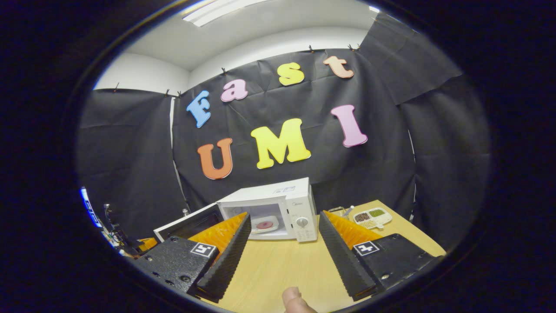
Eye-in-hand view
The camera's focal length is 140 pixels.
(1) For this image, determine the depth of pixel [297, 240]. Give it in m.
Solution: 0.465 m
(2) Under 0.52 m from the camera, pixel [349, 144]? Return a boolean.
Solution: false
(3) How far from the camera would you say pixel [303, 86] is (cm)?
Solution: 82.9 cm
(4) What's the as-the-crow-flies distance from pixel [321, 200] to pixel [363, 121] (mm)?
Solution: 619 mm
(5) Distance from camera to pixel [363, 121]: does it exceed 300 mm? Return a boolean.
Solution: true
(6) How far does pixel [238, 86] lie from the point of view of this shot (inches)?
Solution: 36.4 in
